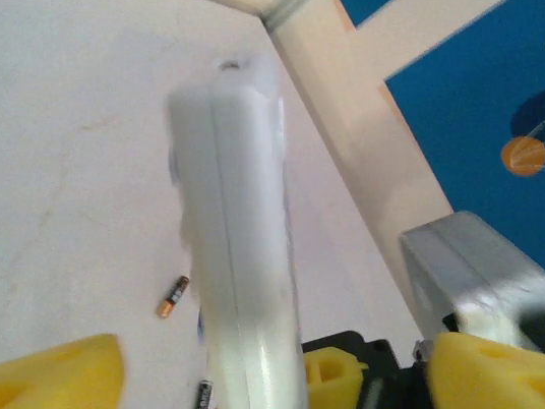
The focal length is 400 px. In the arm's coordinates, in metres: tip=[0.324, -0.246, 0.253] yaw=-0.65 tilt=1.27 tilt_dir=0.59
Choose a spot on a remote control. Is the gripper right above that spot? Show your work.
Remote control: pixel (240, 267)
Going straight down, the gripper lands: below the image
Offset right in the image ≈ -0.027 m
Offset up in the image ≈ 0.006 m
Image right, in the arm's axes = (cos(yaw), sin(yaw)) = (cos(-0.65), sin(-0.65)) = (0.796, -0.605)
Image up, in the arm's axes = (-sin(yaw), cos(yaw)) = (0.605, 0.796)
Move = offset right × image right + offset up × image up = -0.027 × (0.796, -0.605) + 0.006 × (0.605, 0.796) = (-0.018, 0.021) m
New position = tip + move = (0.324, -0.246) + (-0.018, 0.021) = (0.306, -0.225) m
Length of the move = √((-0.018)² + 0.021²) = 0.028 m
Lined up (within 0.02 m)? 0.028 ≥ 0.02, so no
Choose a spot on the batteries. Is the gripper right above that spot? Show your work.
Batteries: pixel (173, 296)
Going straight down, the gripper lands: below the image
Offset right in the image ≈ 0.099 m
Offset up in the image ≈ 0.128 m
Image right, in the arm's axes = (cos(yaw), sin(yaw)) = (cos(-0.65), sin(-0.65)) = (0.796, -0.605)
Image up, in the arm's axes = (-sin(yaw), cos(yaw)) = (0.605, 0.796)
Move = offset right × image right + offset up × image up = 0.099 × (0.796, -0.605) + 0.128 × (0.605, 0.796) = (0.156, 0.042) m
New position = tip + move = (0.324, -0.246) + (0.156, 0.042) = (0.480, -0.204) m
Length of the move = √(0.156² + 0.042²) = 0.162 m
Lined up (within 0.02 m)? 0.162 ≥ 0.02, so no
